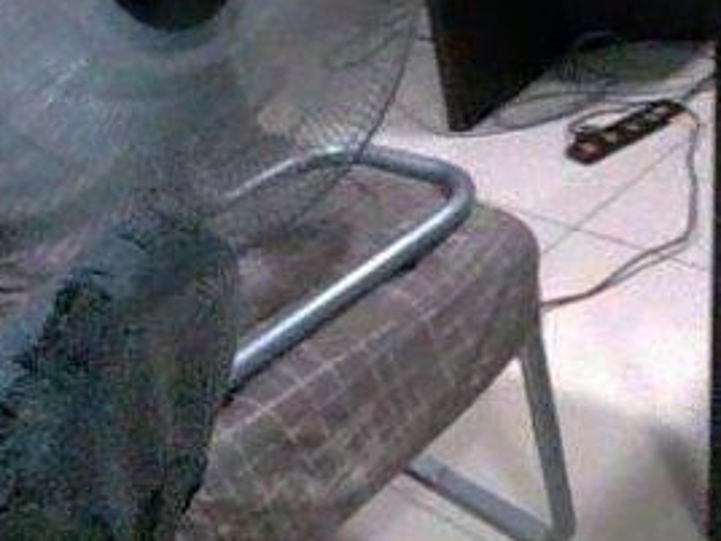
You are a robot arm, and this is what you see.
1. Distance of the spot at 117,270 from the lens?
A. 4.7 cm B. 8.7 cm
B
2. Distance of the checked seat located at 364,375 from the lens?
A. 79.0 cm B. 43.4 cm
A
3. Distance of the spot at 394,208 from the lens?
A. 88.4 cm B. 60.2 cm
A
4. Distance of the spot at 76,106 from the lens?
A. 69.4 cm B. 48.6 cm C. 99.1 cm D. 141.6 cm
A
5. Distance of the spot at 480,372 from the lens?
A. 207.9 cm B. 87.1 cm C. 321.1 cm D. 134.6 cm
B
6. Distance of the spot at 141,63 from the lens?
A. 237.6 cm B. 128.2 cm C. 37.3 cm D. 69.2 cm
D
